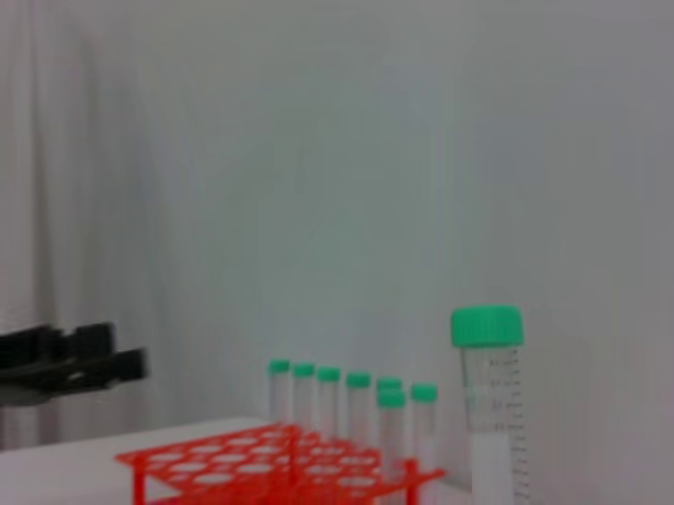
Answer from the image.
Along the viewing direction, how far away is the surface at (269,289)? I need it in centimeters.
80.7cm
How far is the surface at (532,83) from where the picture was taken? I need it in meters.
0.536m
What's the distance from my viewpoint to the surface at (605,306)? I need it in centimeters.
48.9cm
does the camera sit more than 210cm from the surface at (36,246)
No
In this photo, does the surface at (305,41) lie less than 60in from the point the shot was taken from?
Yes
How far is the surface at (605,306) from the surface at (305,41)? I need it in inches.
18.4in
